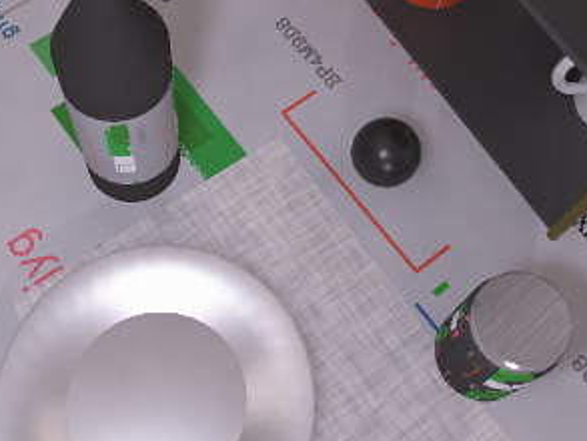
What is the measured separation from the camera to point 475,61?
2.604ft

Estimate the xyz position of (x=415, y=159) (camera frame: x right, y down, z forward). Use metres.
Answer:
(0.096, -0.048, 0.718)

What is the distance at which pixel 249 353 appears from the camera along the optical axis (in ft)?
2.28

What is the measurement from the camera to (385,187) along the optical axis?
733mm

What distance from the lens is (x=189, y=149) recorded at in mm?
754

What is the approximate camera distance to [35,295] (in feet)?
2.31

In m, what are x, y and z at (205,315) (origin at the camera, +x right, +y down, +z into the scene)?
(-0.067, 0.071, 0.704)

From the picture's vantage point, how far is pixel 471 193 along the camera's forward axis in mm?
761

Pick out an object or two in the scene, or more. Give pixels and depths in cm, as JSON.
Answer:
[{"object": "plate", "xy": [153, 409], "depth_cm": 68.0}]

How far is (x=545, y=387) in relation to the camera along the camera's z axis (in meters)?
0.71

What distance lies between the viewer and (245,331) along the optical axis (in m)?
0.70
